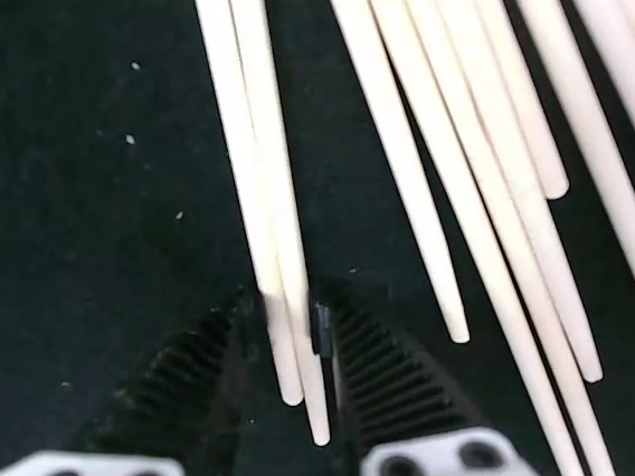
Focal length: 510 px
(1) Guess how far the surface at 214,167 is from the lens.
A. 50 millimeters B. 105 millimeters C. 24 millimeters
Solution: B
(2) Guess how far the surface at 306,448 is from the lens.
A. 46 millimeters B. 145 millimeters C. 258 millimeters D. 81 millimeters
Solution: B
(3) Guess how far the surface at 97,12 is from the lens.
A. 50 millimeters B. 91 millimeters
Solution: B
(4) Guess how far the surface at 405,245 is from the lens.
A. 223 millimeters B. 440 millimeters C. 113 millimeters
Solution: C
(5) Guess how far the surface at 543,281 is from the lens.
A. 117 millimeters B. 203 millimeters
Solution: A
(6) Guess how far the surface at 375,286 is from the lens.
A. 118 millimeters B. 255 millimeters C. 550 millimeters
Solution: A
